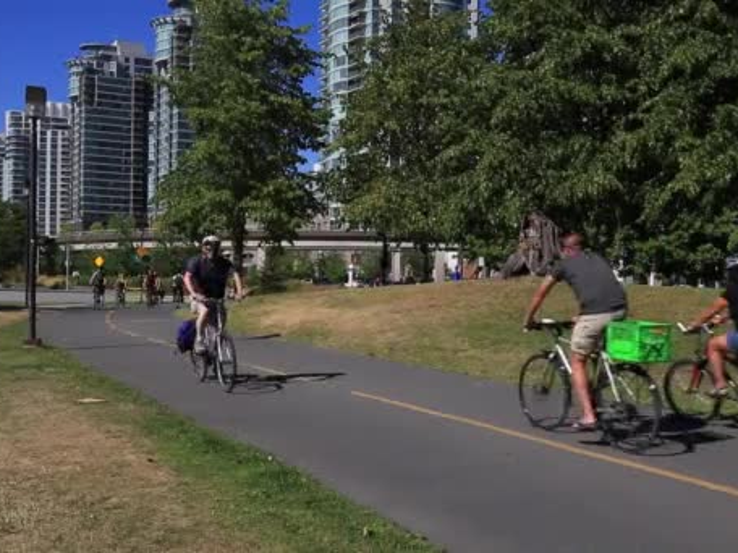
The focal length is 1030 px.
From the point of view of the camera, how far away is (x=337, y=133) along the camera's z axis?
39.7 m

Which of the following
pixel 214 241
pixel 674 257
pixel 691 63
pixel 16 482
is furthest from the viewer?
pixel 674 257

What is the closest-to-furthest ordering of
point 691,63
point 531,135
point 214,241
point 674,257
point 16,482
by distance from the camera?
point 16,482, point 214,241, point 691,63, point 531,135, point 674,257

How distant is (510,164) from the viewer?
890 inches

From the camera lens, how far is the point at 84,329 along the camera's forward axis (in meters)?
24.9

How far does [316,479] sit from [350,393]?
188 inches

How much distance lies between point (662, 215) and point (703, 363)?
13357 millimetres

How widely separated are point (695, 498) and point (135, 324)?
22.0m

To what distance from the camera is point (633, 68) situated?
72.6 feet

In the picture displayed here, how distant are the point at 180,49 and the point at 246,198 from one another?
31.2 feet

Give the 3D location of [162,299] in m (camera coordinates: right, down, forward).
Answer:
(-10.78, 1.23, 53.48)

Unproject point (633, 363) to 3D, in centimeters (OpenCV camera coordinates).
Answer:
(221, 72, 868)

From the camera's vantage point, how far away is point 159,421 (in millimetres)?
9656

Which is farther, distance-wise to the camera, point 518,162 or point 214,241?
point 518,162

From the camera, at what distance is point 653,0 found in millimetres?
23011

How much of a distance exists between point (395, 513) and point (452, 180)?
850 inches

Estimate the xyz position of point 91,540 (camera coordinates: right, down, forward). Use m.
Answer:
(-1.47, 1.41, 5.43)

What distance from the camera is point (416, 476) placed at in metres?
7.55

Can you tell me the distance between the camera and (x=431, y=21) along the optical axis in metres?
36.6

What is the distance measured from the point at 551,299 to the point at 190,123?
63.7 ft

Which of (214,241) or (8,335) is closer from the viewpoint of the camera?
(214,241)

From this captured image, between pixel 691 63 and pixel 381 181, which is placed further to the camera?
pixel 381 181

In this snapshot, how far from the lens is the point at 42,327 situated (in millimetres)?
25874
